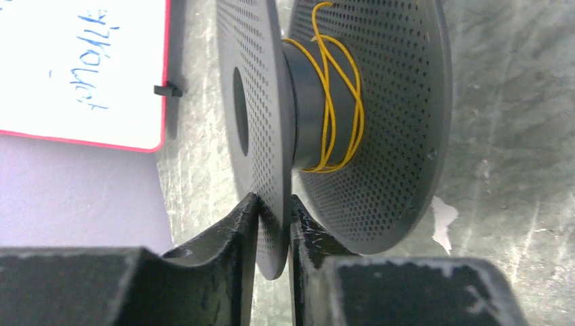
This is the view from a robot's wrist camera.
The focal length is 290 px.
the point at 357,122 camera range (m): 0.17
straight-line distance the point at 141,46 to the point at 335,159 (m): 0.38
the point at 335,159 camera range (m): 0.18
